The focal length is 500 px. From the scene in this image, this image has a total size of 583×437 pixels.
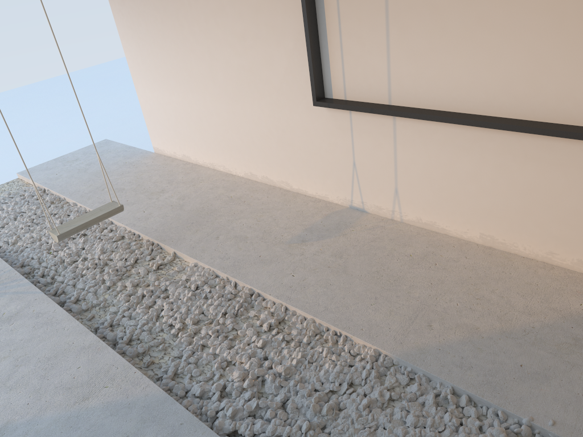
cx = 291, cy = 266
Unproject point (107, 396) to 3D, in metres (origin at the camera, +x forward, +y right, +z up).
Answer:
(2.31, -0.84, -0.60)

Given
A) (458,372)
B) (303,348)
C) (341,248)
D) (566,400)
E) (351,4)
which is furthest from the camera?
(341,248)

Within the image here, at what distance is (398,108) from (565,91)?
871 mm

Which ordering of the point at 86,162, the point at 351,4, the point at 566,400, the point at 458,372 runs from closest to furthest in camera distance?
the point at 566,400
the point at 458,372
the point at 351,4
the point at 86,162

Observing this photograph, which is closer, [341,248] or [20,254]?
[341,248]

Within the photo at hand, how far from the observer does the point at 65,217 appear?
429 centimetres

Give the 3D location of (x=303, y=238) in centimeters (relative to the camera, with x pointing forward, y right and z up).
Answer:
(337, 8, 19)

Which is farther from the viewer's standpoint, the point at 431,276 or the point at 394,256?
the point at 394,256

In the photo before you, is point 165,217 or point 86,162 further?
point 86,162

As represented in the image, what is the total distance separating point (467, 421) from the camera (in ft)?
6.67

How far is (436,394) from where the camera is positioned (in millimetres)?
2176

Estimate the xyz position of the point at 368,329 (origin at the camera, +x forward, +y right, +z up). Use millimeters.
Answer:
(2526, 388, -321)

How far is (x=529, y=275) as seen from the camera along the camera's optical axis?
2710 millimetres

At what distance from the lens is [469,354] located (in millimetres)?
2289

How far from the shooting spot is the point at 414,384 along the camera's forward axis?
89.0 inches

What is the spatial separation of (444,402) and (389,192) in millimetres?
1587

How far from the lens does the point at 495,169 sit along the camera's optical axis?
2719 mm

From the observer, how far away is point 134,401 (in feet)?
7.41

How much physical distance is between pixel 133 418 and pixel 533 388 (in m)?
1.69

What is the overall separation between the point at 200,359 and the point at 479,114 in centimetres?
191

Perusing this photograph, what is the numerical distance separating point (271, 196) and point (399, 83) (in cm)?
146

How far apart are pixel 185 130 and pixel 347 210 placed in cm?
193

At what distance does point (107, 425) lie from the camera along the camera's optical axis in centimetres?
216
